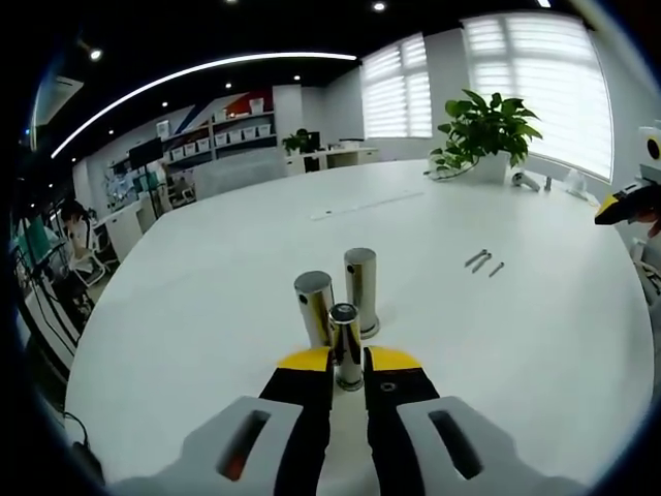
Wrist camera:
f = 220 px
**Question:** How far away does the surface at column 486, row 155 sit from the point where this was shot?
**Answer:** The surface at column 486, row 155 is at a depth of 58.7 centimetres.

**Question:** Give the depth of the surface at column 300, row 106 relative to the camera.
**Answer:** In camera coordinates, the surface at column 300, row 106 has a depth of 439.3 centimetres.

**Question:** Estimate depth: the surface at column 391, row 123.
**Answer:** The z-distance from the camera to the surface at column 391, row 123 is 322.6 centimetres.

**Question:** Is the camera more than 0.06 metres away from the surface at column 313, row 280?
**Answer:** yep

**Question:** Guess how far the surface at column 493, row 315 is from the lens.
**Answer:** From where the picture was taken, the surface at column 493, row 315 is about 15.1 centimetres away.

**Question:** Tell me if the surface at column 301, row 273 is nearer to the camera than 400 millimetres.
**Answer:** yep

